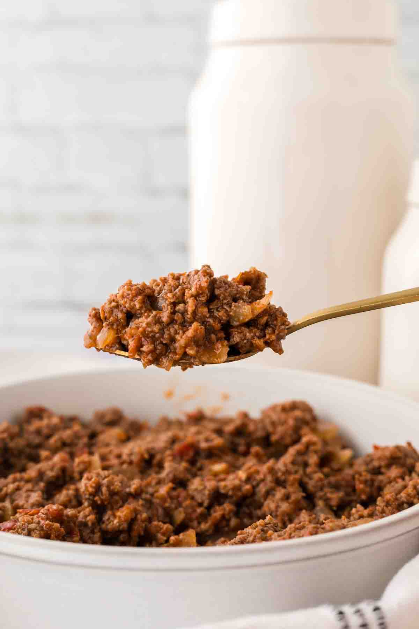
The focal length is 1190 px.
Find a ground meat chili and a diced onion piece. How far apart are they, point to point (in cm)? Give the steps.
Ground meat chili: at (190, 319), depth ~ 43.8 cm
Diced onion piece: at (248, 310), depth ~ 44.0 cm
Difference in the image plane ~ 2.2 cm
Depth difference = 44.0 - 43.8 = 0.2 cm
Distance = sqrt(difference in the image plane**2 + depth difference**2) = sqrt(2.2**2 + 0.2**2) = 2.2 cm
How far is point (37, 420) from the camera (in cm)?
54.9
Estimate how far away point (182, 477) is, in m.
0.50
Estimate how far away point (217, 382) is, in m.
0.57
